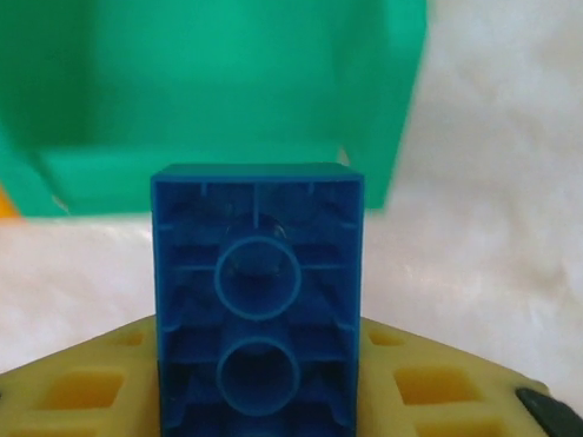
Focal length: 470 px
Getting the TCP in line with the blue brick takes 0.1 cm to the right and 2.3 cm up.
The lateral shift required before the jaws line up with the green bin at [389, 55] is 3.2 cm to the right.
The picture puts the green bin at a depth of 10.7 cm.
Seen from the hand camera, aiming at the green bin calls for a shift up.
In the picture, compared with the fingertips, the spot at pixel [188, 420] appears lower.
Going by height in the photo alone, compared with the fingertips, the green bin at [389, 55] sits higher.
